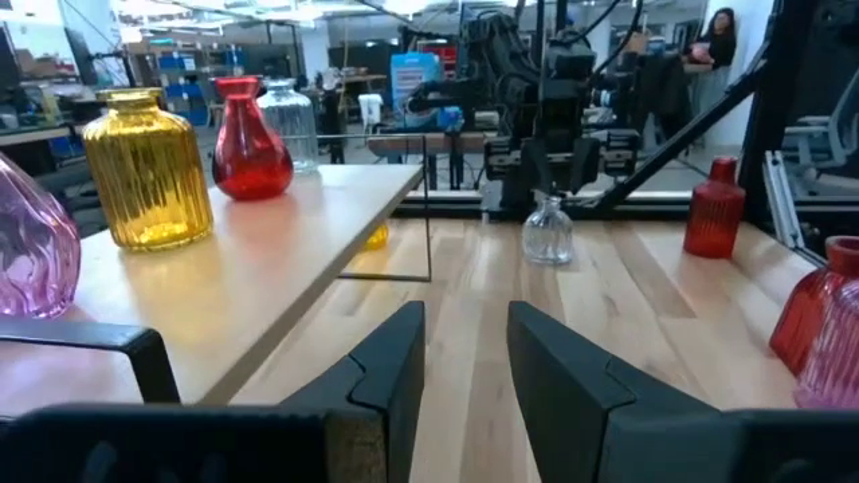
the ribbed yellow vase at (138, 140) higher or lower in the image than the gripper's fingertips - Higher
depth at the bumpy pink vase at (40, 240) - 18.6cm
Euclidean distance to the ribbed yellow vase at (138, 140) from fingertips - 23.9cm
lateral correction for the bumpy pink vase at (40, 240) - Left: 18.0cm
